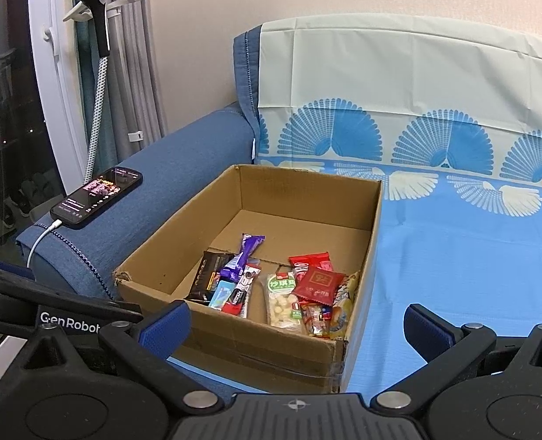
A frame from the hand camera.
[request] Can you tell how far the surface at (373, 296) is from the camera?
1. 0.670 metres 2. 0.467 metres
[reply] 2.
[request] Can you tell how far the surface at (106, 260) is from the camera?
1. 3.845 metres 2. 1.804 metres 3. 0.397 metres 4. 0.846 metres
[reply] 3.
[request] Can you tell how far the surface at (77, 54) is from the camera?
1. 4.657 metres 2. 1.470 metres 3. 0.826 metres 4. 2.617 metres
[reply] 3.
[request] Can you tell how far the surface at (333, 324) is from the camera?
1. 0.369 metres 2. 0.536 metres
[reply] 1.
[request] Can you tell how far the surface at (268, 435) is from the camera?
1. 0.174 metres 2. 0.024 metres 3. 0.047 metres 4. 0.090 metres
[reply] 3.
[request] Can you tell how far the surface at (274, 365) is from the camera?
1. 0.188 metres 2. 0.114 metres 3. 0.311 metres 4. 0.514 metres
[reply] 3.
